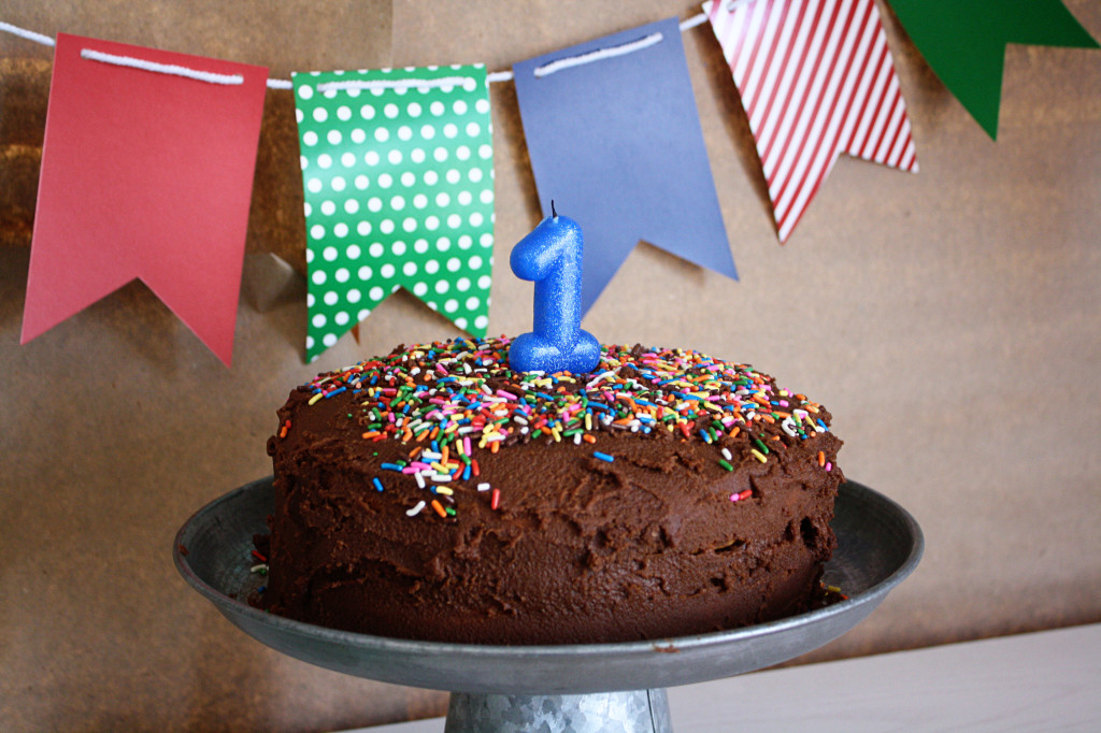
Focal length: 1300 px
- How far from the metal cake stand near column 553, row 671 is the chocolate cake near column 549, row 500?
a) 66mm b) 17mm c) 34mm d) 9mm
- a
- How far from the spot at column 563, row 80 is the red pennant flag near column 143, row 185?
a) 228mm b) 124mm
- a
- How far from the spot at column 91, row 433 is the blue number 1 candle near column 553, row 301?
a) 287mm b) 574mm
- a
